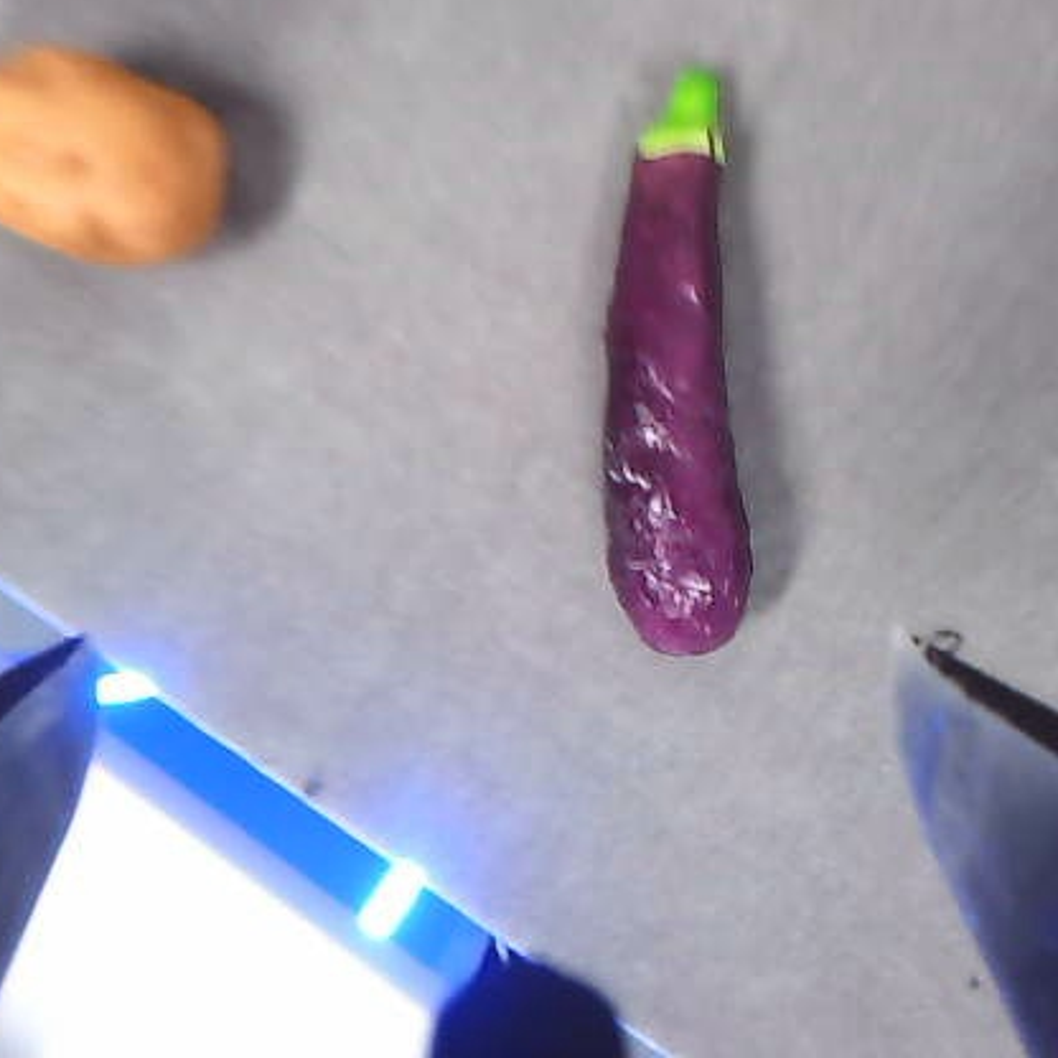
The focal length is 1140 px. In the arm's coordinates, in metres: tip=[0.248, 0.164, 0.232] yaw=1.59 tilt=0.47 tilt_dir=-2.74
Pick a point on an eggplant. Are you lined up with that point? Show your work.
Eggplant: at (675, 509)
Spot straight below the gripper: (634, 582)
Gap right in the picture ≈ 0.011 m
Gap up in the picture ≈ 0.020 m
Picture right, in the arm's axes = (cos(yaw), sin(yaw)) = (cos(1.59), sin(1.59)) = (-0.019, 1.000)
Picture up, in the arm's axes = (-sin(yaw), cos(yaw)) = (-1.000, -0.019)
Move = gap right × picture right + gap up × picture up = 0.011 × (-0.019, 1.000) + 0.020 × (-1.000, -0.019) = (-0.020, 0.011) m
New position = tip + move = (0.248, 0.164) + (-0.020, 0.011) = (0.228, 0.175) m
Distance to move = √((-0.020)² + 0.011²) = 0.023 m
Lined up (within 0.02 m)? 0.023 ≥ 0.02, so no
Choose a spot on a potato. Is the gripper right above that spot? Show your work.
Potato: at (103, 166)
Spot straight below the gripper: (634, 582)
Gap right in the picture ≈ -0.152 m
Gap up in the picture ≈ 0.118 m
Picture right, in the arm's axes = (cos(yaw), sin(yaw)) = (cos(1.59), sin(1.59)) = (-0.019, 1.000)
Picture up, in the arm's axes = (-sin(yaw), cos(yaw)) = (-1.000, -0.019)
Move = gap right × picture right + gap up × picture up = -0.152 × (-0.019, 1.000) + 0.118 × (-1.000, -0.019) = (-0.115, -0.154) m
New position = tip + move = (0.248, 0.164) + (-0.115, -0.154) = (0.133, 0.010) m
Distance to move = √((-0.115)² + (-0.154)²) = 0.192 m
Lined up (within 0.02 m)? 0.192 ≥ 0.02, so no
